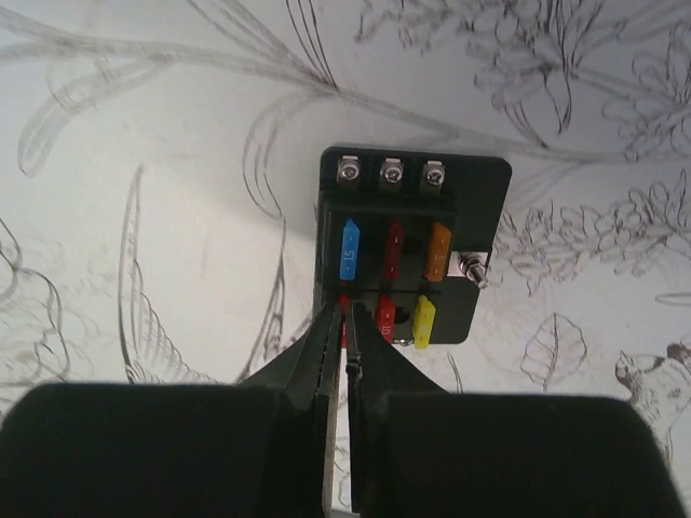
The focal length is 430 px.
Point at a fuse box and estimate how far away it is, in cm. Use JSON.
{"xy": [408, 218], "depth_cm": 14.9}
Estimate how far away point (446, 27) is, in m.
0.14
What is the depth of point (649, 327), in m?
0.21
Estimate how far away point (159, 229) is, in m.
0.16
